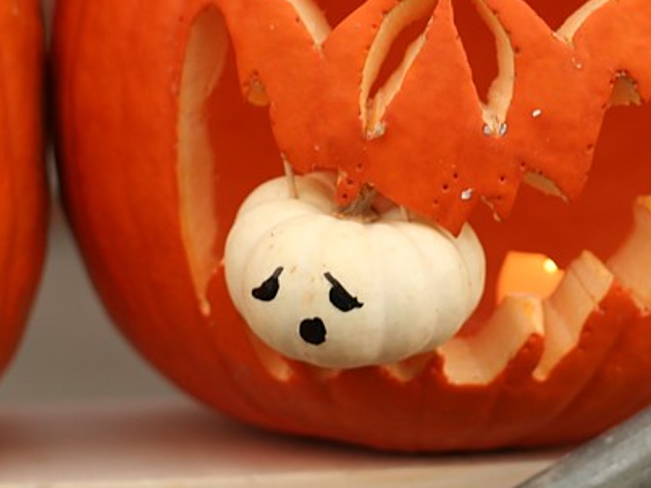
Input: What's the depth of the carved pumpkin at (467,39) in this frame (mm)?
Output: Around 1009 mm.
Input: How far away does the white mini pumpkin at (346,277) sit from the point where this was shot (mm)?
Output: Around 874 mm.
Input: What depth does the camera see pixel (196,278) at (mm)?
Output: Around 960 mm.
